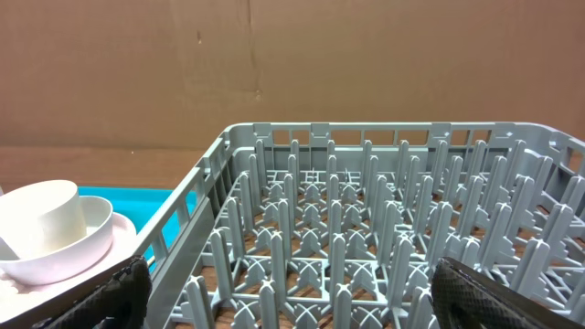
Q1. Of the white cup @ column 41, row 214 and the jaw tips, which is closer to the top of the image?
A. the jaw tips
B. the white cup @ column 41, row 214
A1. B. the white cup @ column 41, row 214

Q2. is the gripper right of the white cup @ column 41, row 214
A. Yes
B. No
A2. A. Yes

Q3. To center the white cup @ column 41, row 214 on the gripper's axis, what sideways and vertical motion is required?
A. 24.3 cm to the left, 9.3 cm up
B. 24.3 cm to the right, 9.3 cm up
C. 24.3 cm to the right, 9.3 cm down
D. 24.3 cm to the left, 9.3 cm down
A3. D. 24.3 cm to the left, 9.3 cm down

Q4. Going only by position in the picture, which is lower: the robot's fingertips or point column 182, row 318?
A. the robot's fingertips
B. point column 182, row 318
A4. B. point column 182, row 318

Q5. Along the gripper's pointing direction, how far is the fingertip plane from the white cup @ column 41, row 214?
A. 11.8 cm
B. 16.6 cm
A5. B. 16.6 cm

